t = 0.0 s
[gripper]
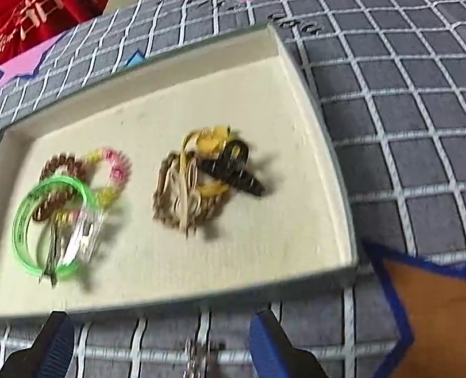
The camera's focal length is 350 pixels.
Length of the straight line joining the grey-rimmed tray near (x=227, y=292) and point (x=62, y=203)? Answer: 16.1 centimetres
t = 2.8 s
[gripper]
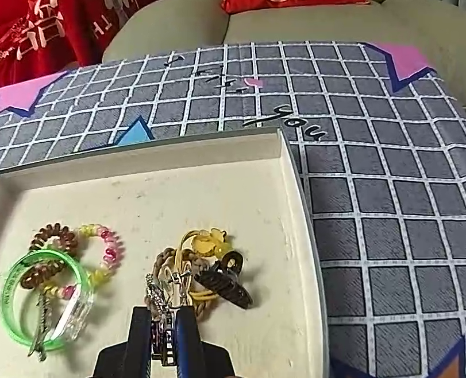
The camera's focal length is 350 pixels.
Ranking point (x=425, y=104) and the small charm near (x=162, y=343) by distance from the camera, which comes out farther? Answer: point (x=425, y=104)
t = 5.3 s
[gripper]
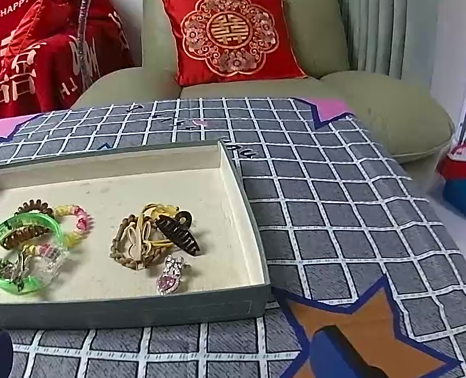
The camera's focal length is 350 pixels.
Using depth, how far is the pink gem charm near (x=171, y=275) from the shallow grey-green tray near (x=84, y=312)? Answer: 7.3 centimetres
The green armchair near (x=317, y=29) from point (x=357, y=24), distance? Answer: 20.0 centimetres
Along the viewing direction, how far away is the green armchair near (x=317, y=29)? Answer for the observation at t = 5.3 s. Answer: 118.2 centimetres
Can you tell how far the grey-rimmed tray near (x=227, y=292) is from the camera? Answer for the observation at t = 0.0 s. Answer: 15.4 centimetres
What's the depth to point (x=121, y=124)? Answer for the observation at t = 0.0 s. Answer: 29.3 centimetres
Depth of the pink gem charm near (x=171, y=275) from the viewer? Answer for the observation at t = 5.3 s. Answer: 25.4 centimetres
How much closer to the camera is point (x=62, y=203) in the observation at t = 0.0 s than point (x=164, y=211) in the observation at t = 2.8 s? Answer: 3.8 centimetres
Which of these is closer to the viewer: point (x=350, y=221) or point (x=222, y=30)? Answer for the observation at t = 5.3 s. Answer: point (x=350, y=221)
